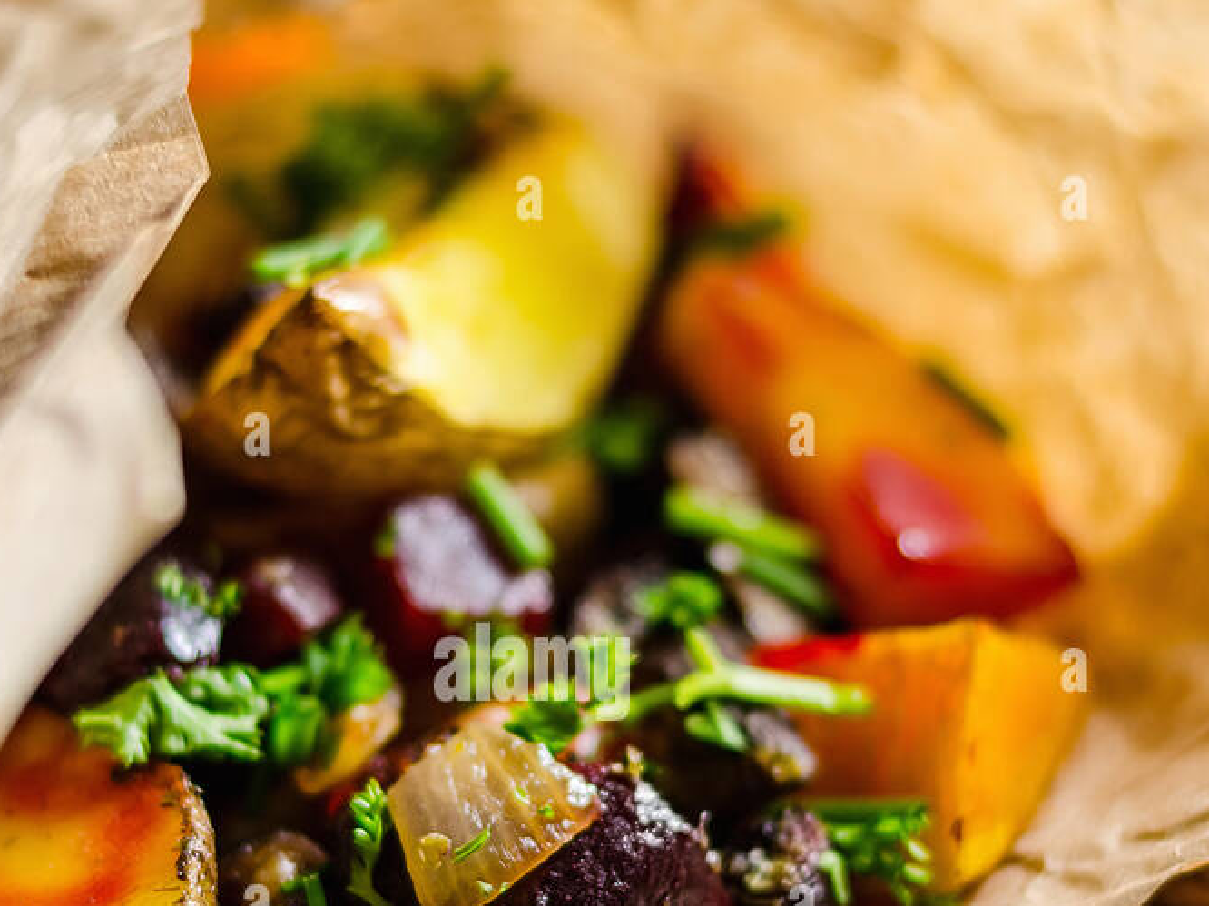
Along the viewing direction, how far away is the roasted red pepper strip seen at (859,438), in cm? Roughly is fine. Answer in JSON.
Answer: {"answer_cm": 33}
what is distance of the caramelized onion piece seen at (483,817) to the camera
Report lengths in cm. Roughly is fine. Answer in JSON.
Answer: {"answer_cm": 28}
How far does the parsley sprig seen at (242,707) lie from the point of view of this shot, in cm? Roughly is fine. Answer in JSON.
Answer: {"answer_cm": 29}
